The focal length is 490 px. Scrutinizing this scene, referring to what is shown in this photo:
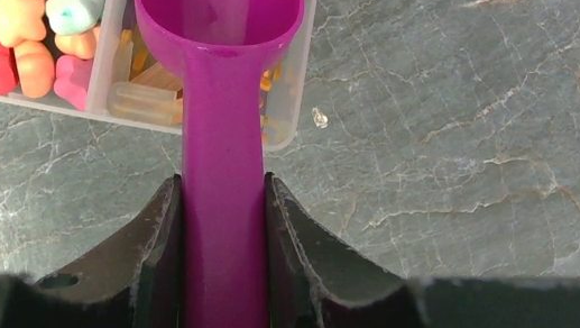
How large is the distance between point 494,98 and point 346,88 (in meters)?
0.077

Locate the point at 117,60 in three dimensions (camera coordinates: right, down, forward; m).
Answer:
(-0.064, -0.039, 0.173)

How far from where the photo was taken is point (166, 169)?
220 mm

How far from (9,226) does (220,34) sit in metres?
0.128

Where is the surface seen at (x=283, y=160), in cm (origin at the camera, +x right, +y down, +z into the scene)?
(-0.4, -0.2, 23.2)

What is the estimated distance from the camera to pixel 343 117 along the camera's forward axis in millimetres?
238

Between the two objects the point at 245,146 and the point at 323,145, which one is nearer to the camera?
the point at 245,146

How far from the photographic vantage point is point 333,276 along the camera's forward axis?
0.261 feet

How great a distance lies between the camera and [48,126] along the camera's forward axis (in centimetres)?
20.7

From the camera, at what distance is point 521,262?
264 millimetres

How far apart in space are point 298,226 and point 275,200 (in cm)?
1.8

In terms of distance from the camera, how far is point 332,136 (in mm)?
237

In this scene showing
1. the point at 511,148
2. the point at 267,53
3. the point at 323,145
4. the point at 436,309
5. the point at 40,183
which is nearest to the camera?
the point at 436,309

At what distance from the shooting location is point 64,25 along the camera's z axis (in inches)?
6.82

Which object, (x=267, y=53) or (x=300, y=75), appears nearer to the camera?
(x=267, y=53)

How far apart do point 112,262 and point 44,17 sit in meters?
0.145

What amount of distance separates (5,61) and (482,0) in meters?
0.225

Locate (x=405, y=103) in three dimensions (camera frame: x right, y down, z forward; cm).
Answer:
(5.6, -3.0, 24.4)

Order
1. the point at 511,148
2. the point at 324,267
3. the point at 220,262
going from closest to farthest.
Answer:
1. the point at 324,267
2. the point at 220,262
3. the point at 511,148

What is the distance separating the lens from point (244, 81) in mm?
143

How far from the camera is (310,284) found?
2.89 inches

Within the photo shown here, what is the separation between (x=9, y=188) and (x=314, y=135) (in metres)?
0.142
